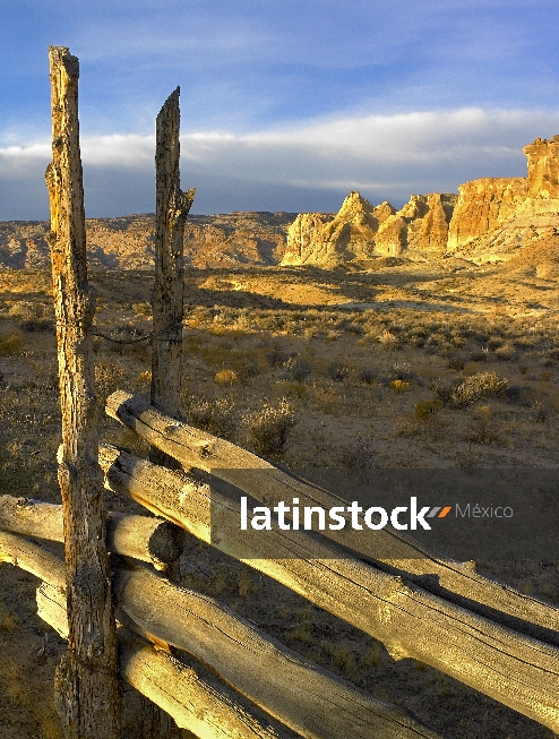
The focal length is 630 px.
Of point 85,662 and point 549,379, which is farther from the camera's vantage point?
point 549,379

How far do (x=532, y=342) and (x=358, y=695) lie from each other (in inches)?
887

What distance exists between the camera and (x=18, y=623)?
5.70 m

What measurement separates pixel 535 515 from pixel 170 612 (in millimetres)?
6511

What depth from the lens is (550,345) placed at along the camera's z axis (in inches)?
911

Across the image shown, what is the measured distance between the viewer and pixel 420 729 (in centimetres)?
287

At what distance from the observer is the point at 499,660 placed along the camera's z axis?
265 centimetres

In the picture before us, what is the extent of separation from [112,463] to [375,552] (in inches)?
74.3

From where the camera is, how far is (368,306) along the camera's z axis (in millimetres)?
42356

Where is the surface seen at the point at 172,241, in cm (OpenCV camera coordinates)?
(-68, -82, 405)

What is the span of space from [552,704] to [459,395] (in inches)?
475

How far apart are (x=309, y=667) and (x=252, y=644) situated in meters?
0.35

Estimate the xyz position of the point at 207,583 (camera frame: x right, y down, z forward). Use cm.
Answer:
(-76, 227, 666)

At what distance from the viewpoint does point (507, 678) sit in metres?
2.62

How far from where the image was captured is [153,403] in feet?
14.6

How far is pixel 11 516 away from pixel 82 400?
1.67 meters

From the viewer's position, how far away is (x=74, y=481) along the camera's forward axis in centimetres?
370

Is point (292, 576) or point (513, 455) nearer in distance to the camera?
point (292, 576)

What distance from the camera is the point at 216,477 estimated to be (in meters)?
3.90

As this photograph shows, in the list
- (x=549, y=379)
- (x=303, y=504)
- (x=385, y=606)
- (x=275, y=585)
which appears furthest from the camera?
(x=549, y=379)

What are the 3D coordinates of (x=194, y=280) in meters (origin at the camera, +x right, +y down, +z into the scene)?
(-7.31, -7.64, 54.19)

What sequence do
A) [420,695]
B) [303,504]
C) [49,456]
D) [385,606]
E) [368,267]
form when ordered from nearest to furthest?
[385,606] < [303,504] < [420,695] < [49,456] < [368,267]

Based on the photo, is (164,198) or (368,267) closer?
(164,198)
